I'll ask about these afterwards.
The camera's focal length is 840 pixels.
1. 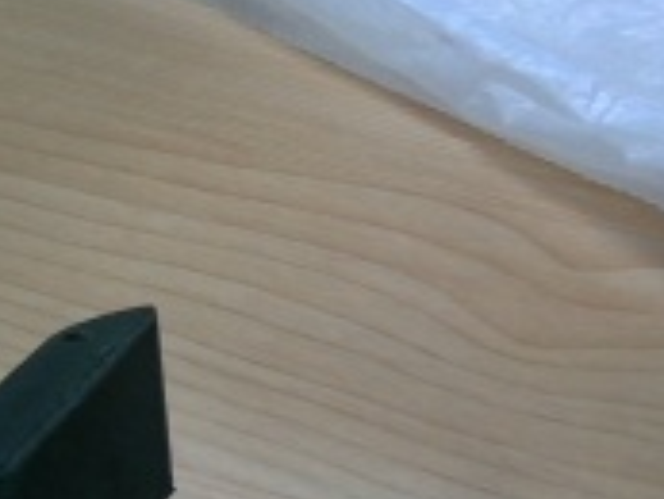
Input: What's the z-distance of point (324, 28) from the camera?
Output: 10.5 in
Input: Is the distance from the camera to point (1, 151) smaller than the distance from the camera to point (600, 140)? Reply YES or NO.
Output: NO
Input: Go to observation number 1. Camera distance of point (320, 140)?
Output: 8.9 in
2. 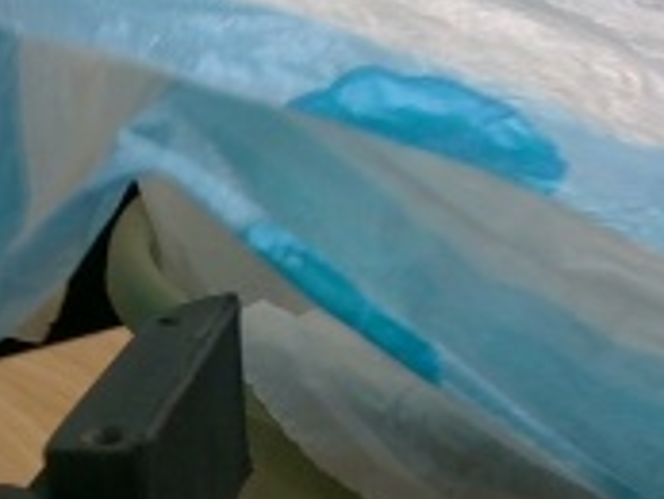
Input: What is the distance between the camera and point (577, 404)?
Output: 5.0 in
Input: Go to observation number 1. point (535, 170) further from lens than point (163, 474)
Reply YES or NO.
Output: YES
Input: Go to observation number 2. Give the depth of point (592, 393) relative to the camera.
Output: 5.0 in
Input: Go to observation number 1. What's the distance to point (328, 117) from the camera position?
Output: 9.2 in
